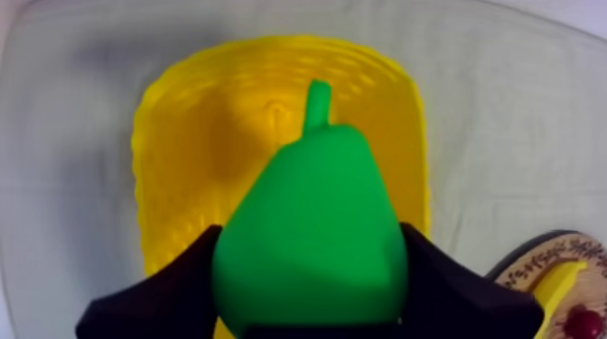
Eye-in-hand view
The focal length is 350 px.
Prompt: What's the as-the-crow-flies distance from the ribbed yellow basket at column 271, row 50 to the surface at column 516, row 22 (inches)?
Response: 13.3 in

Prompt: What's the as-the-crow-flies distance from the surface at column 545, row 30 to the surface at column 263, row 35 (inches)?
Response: 14.3 in

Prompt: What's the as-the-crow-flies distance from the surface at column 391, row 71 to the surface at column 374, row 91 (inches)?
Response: 1.4 in

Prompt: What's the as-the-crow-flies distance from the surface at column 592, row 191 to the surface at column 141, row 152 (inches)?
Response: 20.5 in

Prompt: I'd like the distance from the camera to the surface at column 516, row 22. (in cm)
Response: 34.7 cm

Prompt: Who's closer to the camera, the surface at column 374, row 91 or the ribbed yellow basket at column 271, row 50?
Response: The ribbed yellow basket at column 271, row 50

